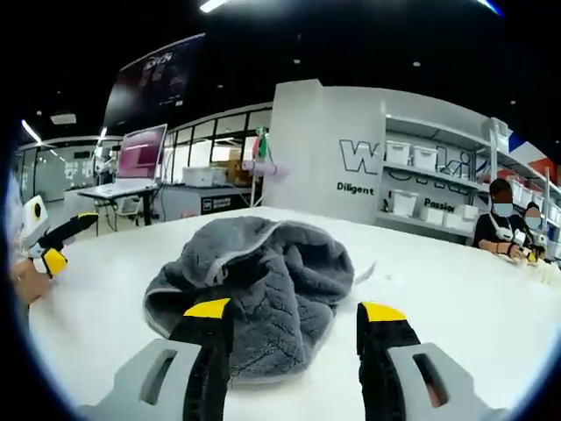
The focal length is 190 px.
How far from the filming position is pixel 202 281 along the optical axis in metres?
0.138

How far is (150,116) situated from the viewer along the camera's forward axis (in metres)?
0.481

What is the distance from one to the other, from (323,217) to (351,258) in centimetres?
54.1

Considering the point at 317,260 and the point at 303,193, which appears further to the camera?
the point at 303,193

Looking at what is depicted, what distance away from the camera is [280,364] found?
119 millimetres

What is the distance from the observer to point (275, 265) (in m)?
0.194

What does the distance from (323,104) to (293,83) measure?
0.652m

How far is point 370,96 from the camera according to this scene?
2.137m

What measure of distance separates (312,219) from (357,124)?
2144 millimetres

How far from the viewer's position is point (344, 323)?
0.729 feet

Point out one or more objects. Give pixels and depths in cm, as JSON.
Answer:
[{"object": "towel", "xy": [254, 276], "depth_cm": 20.5}]

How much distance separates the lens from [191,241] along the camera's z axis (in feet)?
0.492

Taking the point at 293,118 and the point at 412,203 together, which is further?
the point at 293,118

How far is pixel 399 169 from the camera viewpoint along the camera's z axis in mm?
2154

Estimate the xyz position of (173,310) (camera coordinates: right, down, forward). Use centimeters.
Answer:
(-15.1, 11.6, 18.0)

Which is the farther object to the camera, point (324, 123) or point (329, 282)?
point (324, 123)

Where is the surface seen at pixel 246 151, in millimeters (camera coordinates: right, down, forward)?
(-985, -1495, 3785)

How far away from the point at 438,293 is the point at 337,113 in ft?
8.991
